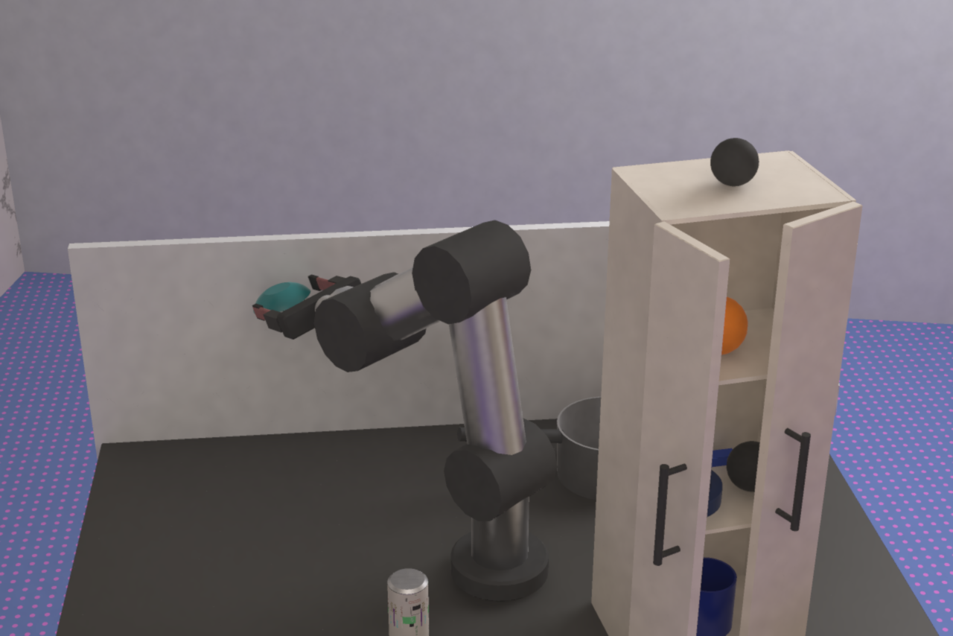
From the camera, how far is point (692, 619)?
5.660ft

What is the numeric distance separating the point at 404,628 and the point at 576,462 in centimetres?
49.1

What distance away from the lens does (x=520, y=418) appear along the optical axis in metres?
1.983

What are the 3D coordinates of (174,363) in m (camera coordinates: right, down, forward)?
(-0.499, 0.076, 2.369)

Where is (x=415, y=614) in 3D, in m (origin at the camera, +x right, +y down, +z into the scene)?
(-0.080, 0.387, 1.871)

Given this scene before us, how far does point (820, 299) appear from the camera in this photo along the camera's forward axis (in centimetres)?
166.3

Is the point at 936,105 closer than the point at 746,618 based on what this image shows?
No

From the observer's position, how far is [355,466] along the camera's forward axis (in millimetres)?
2359

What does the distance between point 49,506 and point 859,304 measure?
255.3 cm

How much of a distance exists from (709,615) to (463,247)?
60.0 cm

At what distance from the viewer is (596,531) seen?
197.9cm

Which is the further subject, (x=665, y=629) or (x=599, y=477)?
(x=599, y=477)

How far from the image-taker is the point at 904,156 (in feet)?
14.292

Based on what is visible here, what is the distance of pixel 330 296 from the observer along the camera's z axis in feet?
6.756

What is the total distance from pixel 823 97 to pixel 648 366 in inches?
112.48

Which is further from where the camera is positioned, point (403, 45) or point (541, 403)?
point (403, 45)

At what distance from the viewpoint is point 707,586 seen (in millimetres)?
2013
